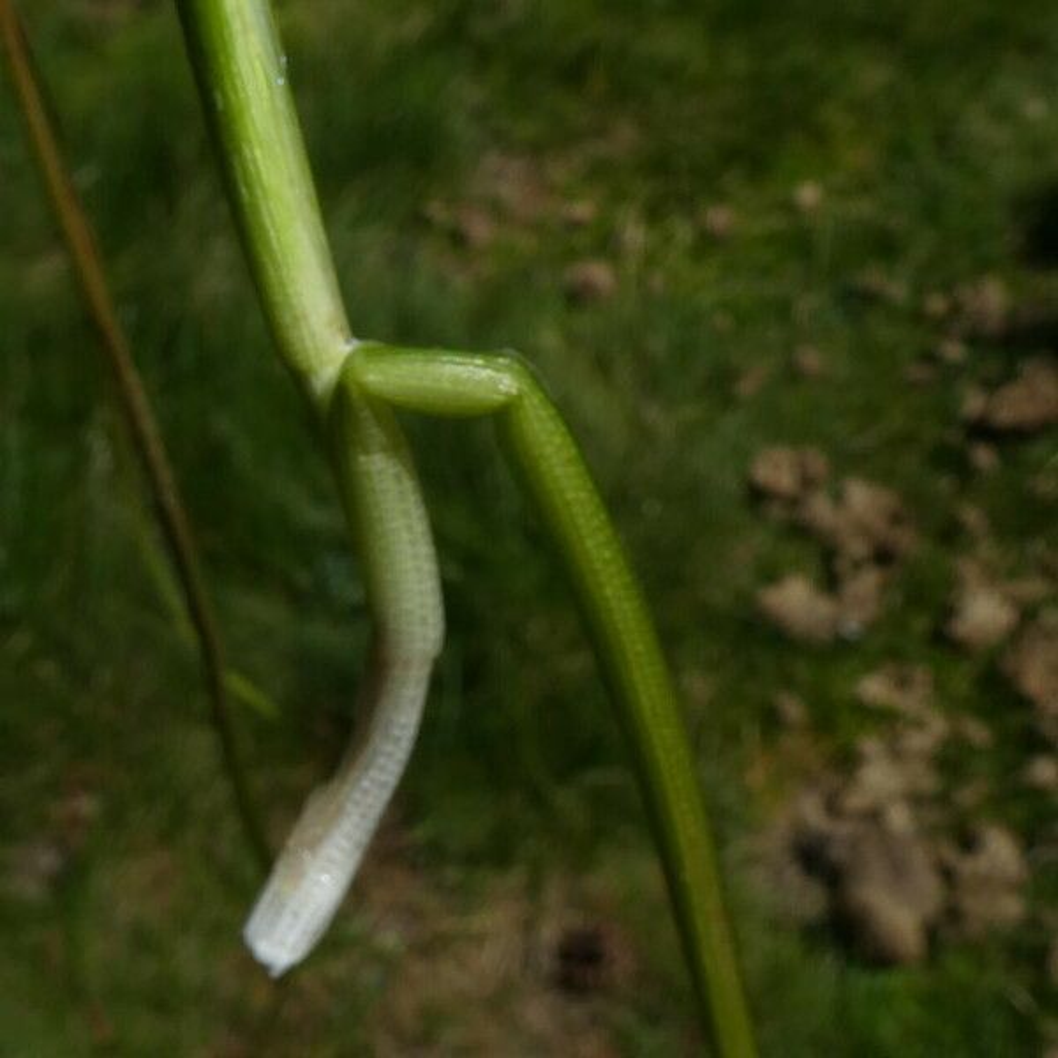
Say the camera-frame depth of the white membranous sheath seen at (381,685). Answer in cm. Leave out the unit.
11
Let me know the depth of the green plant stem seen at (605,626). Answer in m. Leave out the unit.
0.10
